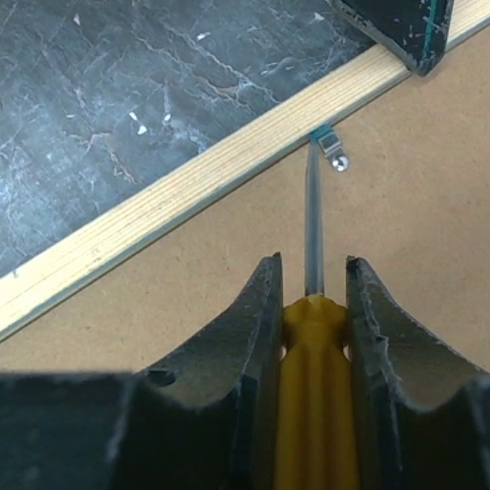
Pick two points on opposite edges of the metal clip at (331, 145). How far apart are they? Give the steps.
Physical size ~ 1.8 cm
Edge pixels: (320, 127), (345, 168)
Size in the image = sqrt((345 - 320)**2 + (168 - 127)**2) = 48 px
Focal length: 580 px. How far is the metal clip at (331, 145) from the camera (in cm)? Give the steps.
Distance = focal length * physical size / size in the image = 580 * 1.8 / 48 = 21.8 cm
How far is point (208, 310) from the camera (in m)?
0.208
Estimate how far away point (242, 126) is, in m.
0.223
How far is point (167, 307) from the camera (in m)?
0.205
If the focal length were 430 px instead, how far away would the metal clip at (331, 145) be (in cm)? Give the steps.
Distance = focal length * physical size / size in the image = 430 * 1.8 / 48 = 16.1 cm
